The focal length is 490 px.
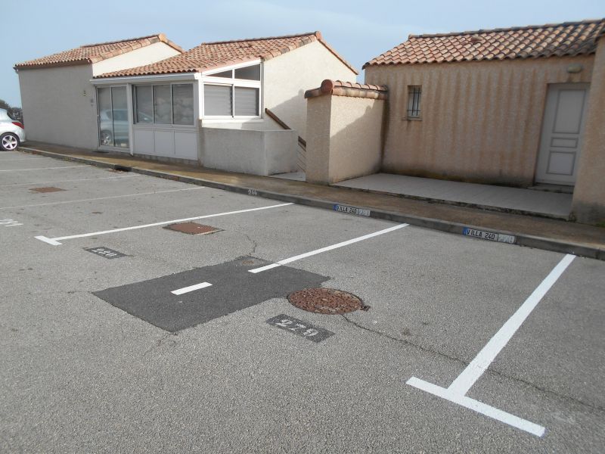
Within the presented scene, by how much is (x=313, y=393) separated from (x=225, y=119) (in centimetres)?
1415

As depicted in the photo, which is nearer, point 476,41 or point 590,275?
point 590,275

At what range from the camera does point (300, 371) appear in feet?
12.3

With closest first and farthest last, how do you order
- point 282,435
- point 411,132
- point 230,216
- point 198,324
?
point 282,435
point 198,324
point 230,216
point 411,132

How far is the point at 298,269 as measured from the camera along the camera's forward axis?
622 cm

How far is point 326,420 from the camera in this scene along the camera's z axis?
10.4ft

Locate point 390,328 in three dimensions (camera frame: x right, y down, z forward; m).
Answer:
(0.83, 0.96, 4.58)

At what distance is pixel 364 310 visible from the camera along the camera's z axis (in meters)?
4.98

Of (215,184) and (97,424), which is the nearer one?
(97,424)

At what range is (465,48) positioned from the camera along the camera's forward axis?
13.5m

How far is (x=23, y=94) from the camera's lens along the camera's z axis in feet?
79.7

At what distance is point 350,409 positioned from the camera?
3.29 m

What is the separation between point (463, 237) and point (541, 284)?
2.38 metres

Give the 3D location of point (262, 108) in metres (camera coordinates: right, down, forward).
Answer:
(-1.44, -4.21, 17.33)

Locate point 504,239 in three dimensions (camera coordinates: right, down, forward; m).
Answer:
(3.35, 0.21, 8.11)

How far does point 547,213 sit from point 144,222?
7720mm

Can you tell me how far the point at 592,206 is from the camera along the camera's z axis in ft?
29.8

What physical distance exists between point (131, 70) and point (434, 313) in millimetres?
16867

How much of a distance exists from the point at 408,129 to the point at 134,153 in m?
10.5

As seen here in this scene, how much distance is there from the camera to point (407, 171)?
47.5 feet

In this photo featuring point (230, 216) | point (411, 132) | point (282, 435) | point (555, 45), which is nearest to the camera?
point (282, 435)

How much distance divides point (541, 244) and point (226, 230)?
513 centimetres

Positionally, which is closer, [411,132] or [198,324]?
[198,324]
